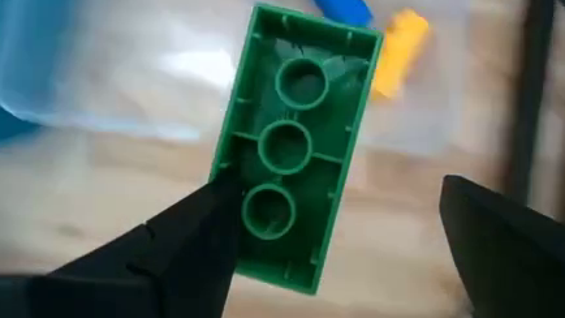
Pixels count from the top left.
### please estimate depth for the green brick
That's 4.1 inches.

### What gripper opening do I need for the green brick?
About 1.3 inches, judging by the image.

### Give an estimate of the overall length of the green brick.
It comes to about 2.5 inches.

